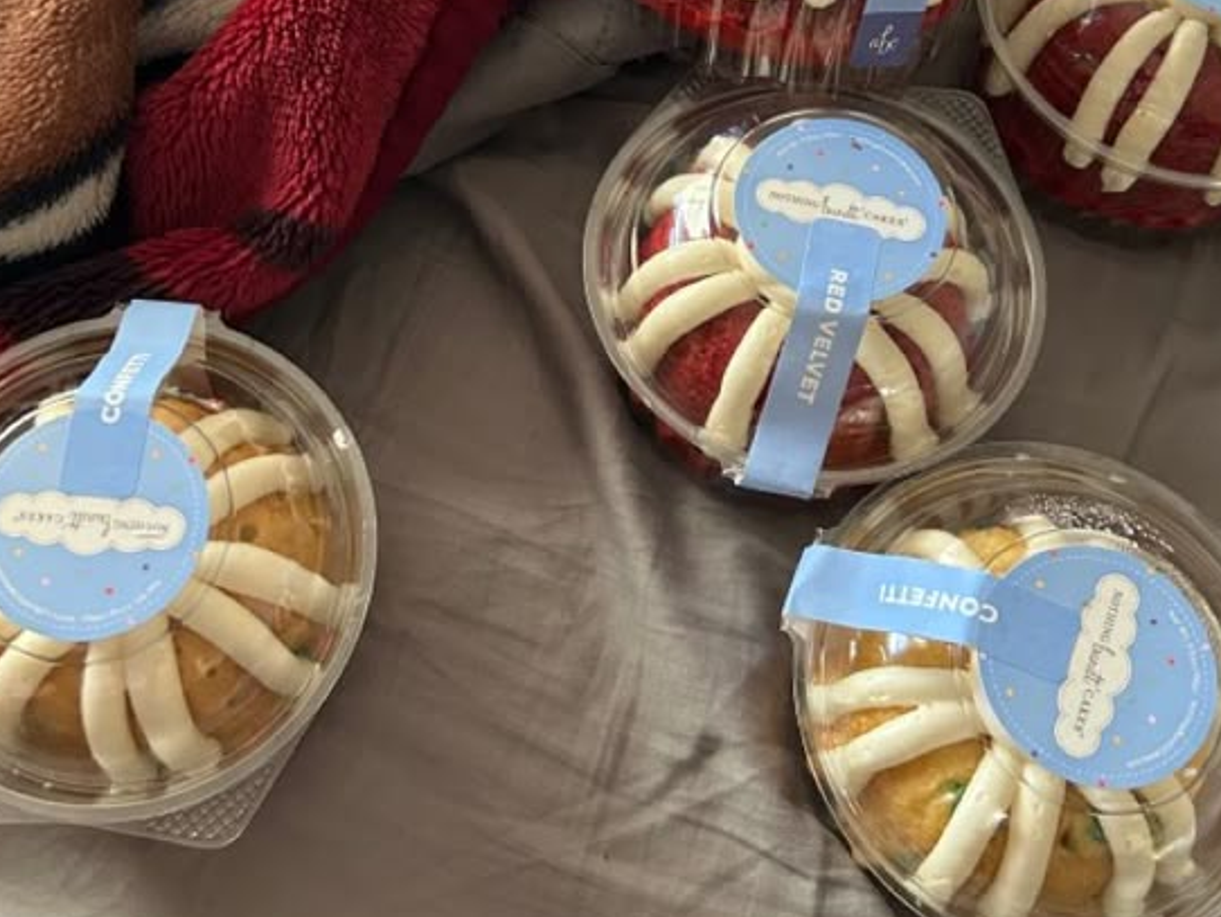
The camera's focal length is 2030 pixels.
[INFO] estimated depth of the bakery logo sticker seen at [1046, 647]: 42.6 cm
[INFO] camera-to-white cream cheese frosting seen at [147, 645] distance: 42.0 cm
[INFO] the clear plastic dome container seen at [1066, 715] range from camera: 42.0 cm
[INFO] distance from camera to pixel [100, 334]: 47.1 cm
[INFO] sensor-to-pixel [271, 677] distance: 42.8 cm
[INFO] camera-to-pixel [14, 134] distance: 46.3 cm
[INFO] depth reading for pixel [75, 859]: 43.0 cm
